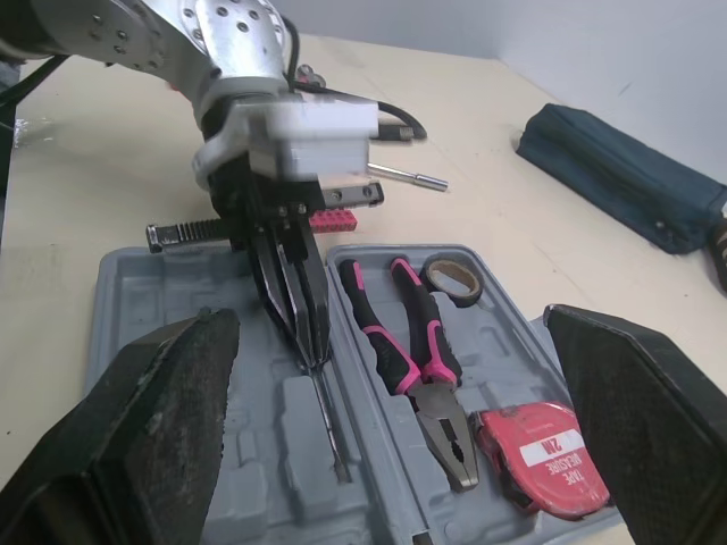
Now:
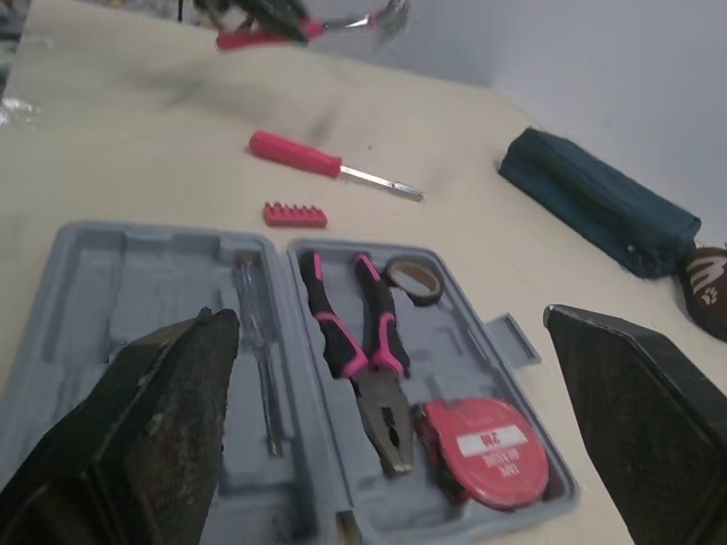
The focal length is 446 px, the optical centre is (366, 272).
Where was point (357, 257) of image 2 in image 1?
[394, 261]
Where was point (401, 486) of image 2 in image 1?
[469, 500]
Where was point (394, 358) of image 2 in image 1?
[447, 368]
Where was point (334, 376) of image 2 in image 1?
[391, 392]
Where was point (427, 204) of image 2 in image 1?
[453, 194]
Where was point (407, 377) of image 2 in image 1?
[460, 385]
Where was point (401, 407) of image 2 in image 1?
[459, 417]
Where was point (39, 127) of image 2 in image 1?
[59, 147]
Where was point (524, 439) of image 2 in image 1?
[584, 444]
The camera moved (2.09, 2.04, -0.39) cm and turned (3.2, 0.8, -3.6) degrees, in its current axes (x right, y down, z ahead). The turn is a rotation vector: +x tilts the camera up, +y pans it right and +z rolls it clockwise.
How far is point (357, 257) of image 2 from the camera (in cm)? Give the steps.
Match in image 1: (394, 261)
Lens distortion: small
Corrected for the turn = (394, 261) rotated by (-3.2, -0.8, 3.6) degrees = (388, 287)
Shift in x = 388 − 357 = 31 px
Pixels from centre = 388 − 366 = 22 px
Depth = (focal length × move right − pixels from centre × move ahead) ÷ shift = (446 × 2.09 − 22 × (-0.39)) ÷ 31 = (932.14 − (-8.58)) ÷ 31 = 940.72 ÷ 31 = 30.3 cm
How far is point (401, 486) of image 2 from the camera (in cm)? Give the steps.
Match in image 1: (469, 500)
Lens distortion: small
Corrected for the turn = (469, 500) rotated by (-3.2, -0.8, 3.6) degrees = (450, 538)
Shift in y = 538 − 486 = 52 px
Pixels from centre = 538 − 272 = 266 px
Depth = (focal length × move down − pixels from centre × move ahead) ÷ shift = (446 × 2.04 − 266 × (-0.39)) ÷ 52 = (909.84 − (-103.74)) ÷ 52 = 1013.58 ÷ 52 = 19.5 cm
